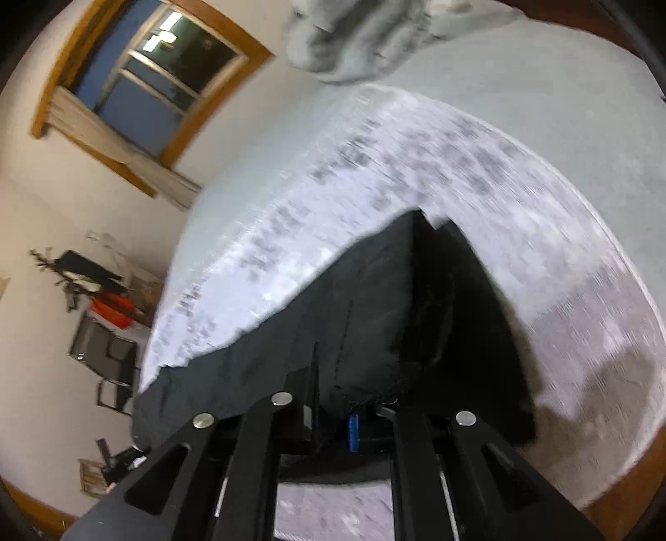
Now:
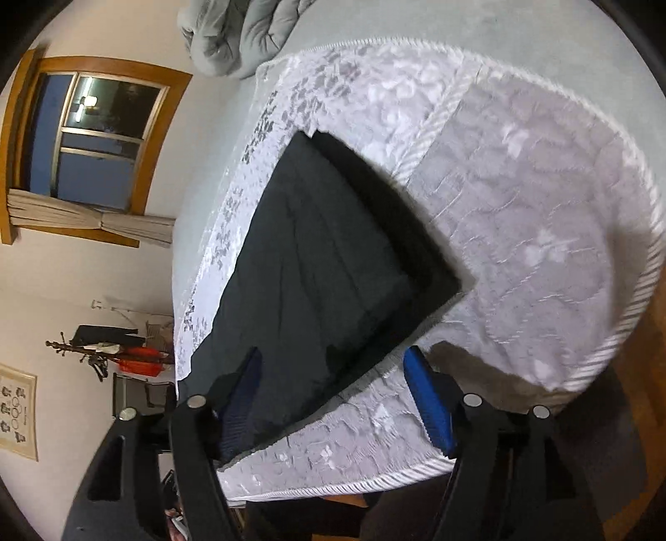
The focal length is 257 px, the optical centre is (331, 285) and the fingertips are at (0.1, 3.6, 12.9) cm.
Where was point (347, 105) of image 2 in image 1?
[485, 208]
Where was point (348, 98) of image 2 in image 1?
[488, 200]
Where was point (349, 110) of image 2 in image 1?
[488, 216]
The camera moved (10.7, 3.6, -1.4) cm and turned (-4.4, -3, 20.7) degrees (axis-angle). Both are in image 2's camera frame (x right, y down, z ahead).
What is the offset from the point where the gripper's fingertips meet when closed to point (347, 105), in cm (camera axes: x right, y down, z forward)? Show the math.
In image 1: (485, 208)
Lens distortion: too large to triangulate
Estimated depth ≈ 21.0 cm
Right of the camera ≈ 1.6 cm
Down from the camera ≈ -17.8 cm
From the fingertips = (right, down, depth) - fingertips = (1.6, -17.8, 21.0) - (0.1, 3.6, 12.9) = (1.5, -21.4, 8.1) cm
Is that point where the fingertips would close? no
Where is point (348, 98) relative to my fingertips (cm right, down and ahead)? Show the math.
In image 1: (488, 200)
Lens distortion: too large to triangulate
Estimated depth ≈ 21.1 cm
Right of the camera ≈ 1.7 cm
Down from the camera ≈ -19.1 cm
From the fingertips = (right, down, depth) - fingertips = (1.7, -19.1, 21.1) - (0.1, 3.6, 12.9) = (1.6, -22.7, 8.2) cm
Is that point where the fingertips would close? no
